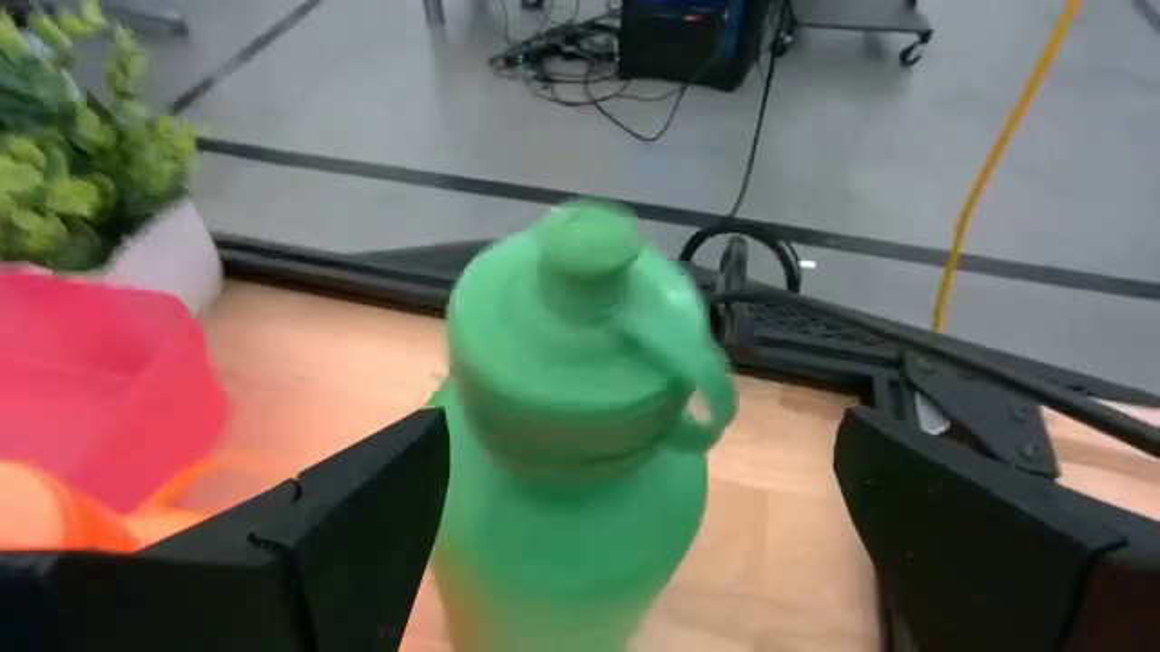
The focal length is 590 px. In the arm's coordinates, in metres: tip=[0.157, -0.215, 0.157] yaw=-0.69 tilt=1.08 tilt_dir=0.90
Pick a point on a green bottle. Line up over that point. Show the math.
Green bottle: pixel (586, 354)
Where the gripper would land: (637, 450)
Offset right in the image ≈ -0.009 m
Offset up in the image ≈ 0.013 m
Image right, in the arm's axes = (cos(yaw), sin(yaw)) = (cos(-0.69), sin(-0.69)) = (0.771, -0.637)
Image up, in the arm's axes = (-sin(yaw), cos(yaw)) = (0.637, 0.771)
Move = offset right * image right + offset up * image up = -0.009 * (0.771, -0.637) + 0.013 * (0.637, 0.771) = (0.001, 0.016) m
Goal = tip + move = (0.157, -0.215) + (0.001, 0.016) = (0.158, -0.199) m
Length of the move = sqrt(0.001^2 + 0.016^2) = 0.016 m
Lined up to begin with (within 0.02 m)? 0.016 < 0.02, so yes
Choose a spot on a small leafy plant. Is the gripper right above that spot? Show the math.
Small leafy plant: pixel (98, 156)
Where the gripper would land: (637, 450)
Offset right in the image ≈ -0.222 m
Offset up in the image ≈ 0.165 m
Image right, in the arm's axes = (cos(yaw), sin(yaw)) = (cos(-0.69), sin(-0.69)) = (0.771, -0.637)
Image up, in the arm's axes = (-sin(yaw), cos(yaw)) = (0.637, 0.771)
Move = offset right * image right + offset up * image up = -0.222 * (0.771, -0.637) + 0.165 * (0.637, 0.771) = (-0.066, 0.269) m
Goal = tip + move = (0.157, -0.215) + (-0.066, 0.269) = (0.091, 0.054) m
Length of the move = sqrt((-0.066)^2 + 0.269^2) = 0.277 m
Lined up (within 0.02 m)? 0.277 >= 0.02, so no
